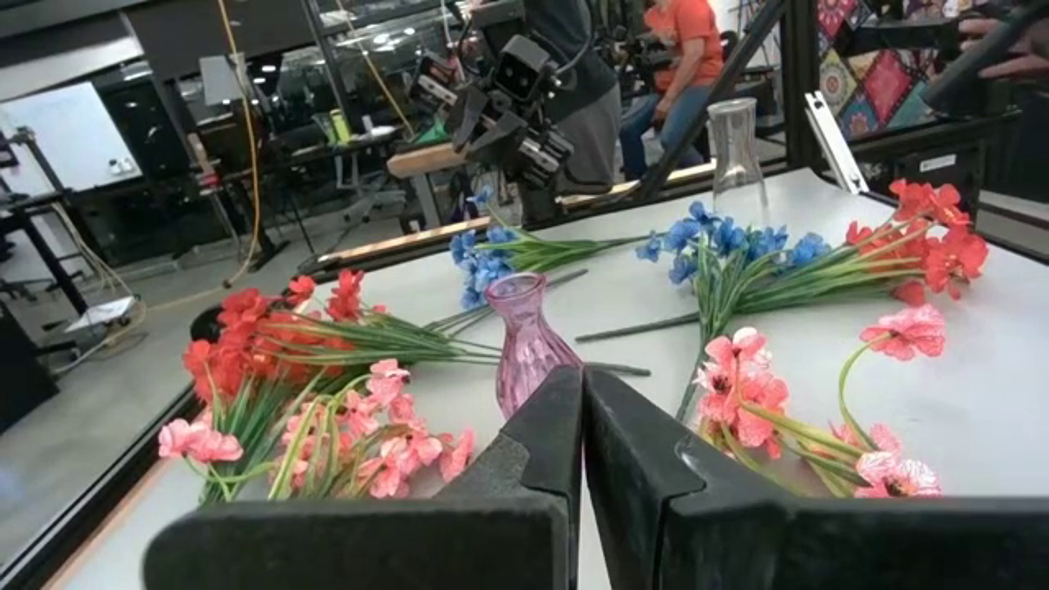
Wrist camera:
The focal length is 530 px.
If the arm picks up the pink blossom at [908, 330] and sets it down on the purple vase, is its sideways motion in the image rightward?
no
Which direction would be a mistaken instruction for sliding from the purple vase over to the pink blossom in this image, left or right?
left
